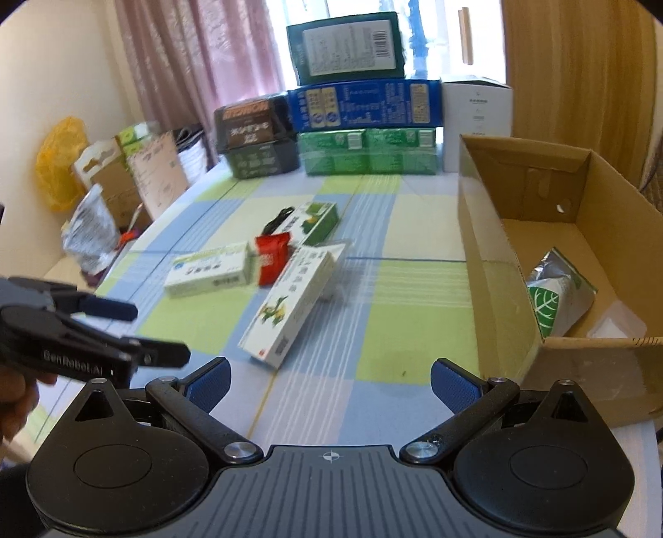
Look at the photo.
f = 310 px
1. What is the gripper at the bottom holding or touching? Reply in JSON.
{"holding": null, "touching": null}
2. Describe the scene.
A table with a blue, green and white checked cloth holds several small boxes, a red packet and a stack of larger boxes at the back. An open cardboard box with a pouch inside stands on the right, and a second black gripper reaches in from the left. Behind the table are a pinkish curtain, a bright window and a wooden panel.
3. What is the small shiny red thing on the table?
It looks like a small red packet or wrapper, lying among the boxes.
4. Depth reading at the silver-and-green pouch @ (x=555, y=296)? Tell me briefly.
About 217 millimetres.
